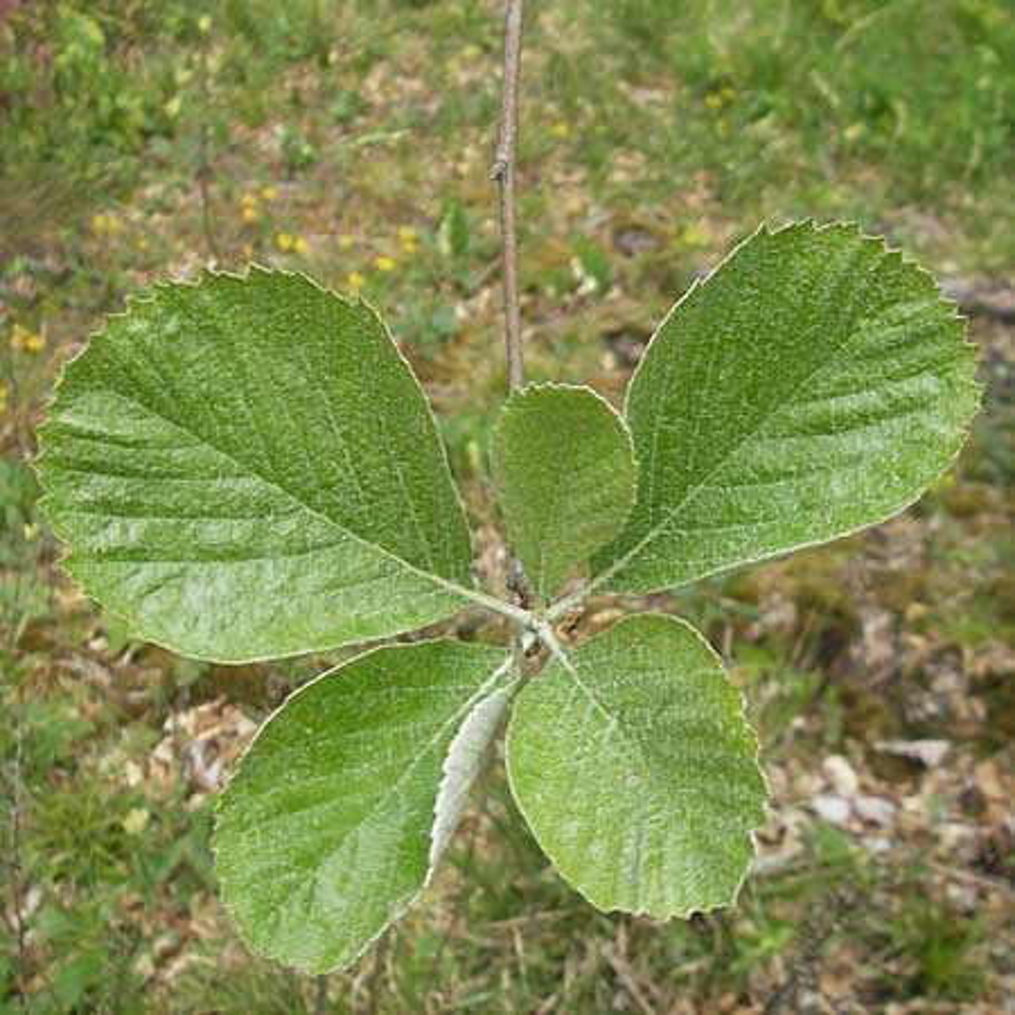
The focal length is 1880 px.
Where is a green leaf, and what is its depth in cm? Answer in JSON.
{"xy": [251, 472], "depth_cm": 31.7}
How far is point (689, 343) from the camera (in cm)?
31.5
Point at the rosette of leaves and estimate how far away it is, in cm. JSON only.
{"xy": [371, 542], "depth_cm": 32.2}
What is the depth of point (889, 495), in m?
0.31
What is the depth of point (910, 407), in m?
0.31
